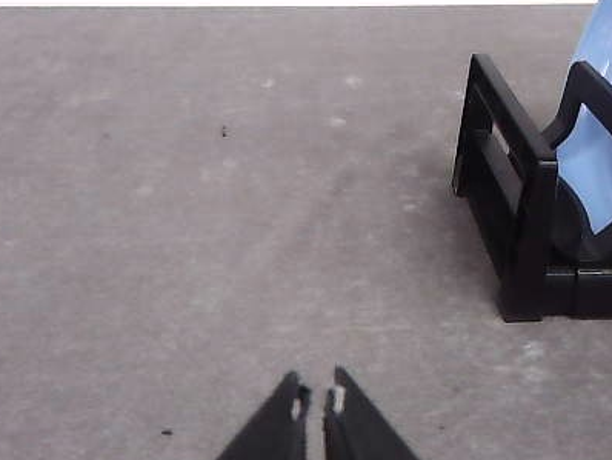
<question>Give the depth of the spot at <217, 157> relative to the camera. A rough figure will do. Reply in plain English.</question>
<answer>The camera sees the spot at <217, 157> at a depth of 0.44 meters.</answer>
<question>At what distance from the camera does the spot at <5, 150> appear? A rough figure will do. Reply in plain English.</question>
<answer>Judging by eye, the spot at <5, 150> is 0.44 meters from the camera.</answer>
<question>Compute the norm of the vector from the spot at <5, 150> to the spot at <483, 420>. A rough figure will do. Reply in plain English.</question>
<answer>The actual distance between the spot at <5, 150> and the spot at <483, 420> is close to 0.34 meters.</answer>
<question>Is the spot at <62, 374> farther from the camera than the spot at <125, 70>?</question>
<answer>no</answer>
